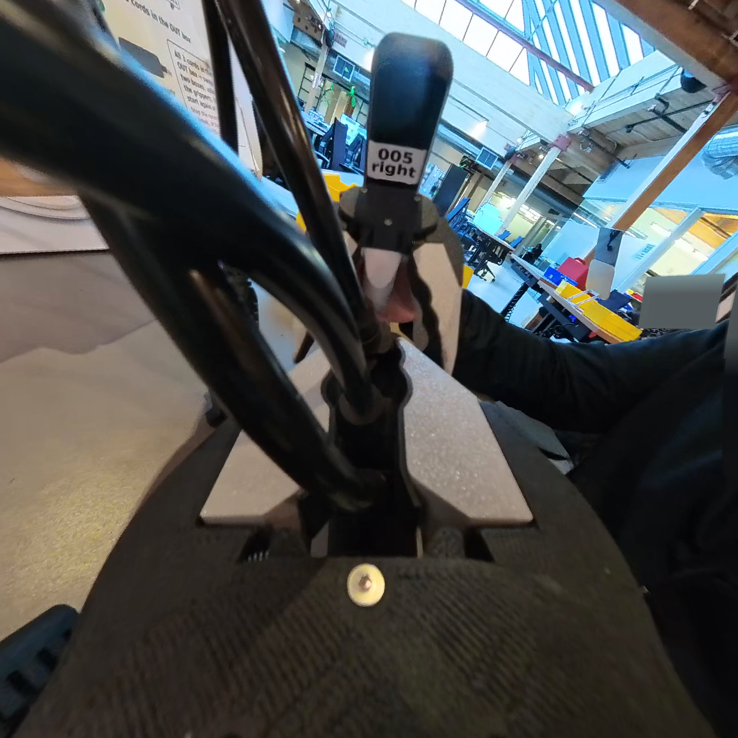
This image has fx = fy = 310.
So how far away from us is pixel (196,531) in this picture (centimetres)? 6.1 cm
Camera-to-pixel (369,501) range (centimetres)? 7.3 cm
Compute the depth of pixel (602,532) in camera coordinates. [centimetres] 6.1 cm
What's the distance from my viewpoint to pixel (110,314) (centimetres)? 21.7 cm
